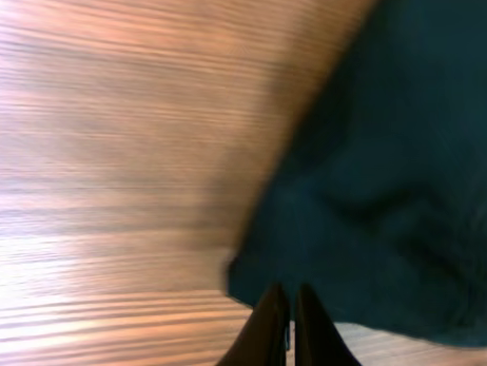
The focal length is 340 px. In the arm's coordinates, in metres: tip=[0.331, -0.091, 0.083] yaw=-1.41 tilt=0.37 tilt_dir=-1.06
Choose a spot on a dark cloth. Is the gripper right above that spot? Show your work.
Dark cloth: pixel (450, 166)
Going straight down, the gripper lands at: (231, 183)
Error right in the image ≈ 0.147 m
Error up in the image ≈ -0.004 m
Image right, in the arm's axes = (cos(yaw), sin(yaw)) = (cos(-1.41), sin(-1.41)) = (0.160, -0.987)
Image up, in the arm's axes = (-sin(yaw), cos(yaw)) = (0.987, 0.160)
Move = error right × image right + error up × image up = 0.147 × (0.160, -0.987) + (-0.004) × (0.987, 0.160) = (0.020, -0.146) m
New position = tip + move = (0.331, -0.091) + (0.020, -0.146) = (0.351, -0.237) m
Distance to move = √(0.020² + (-0.146)²) = 0.147 m
Lined up (within 0.02 m)? 0.147 ≥ 0.02, so no
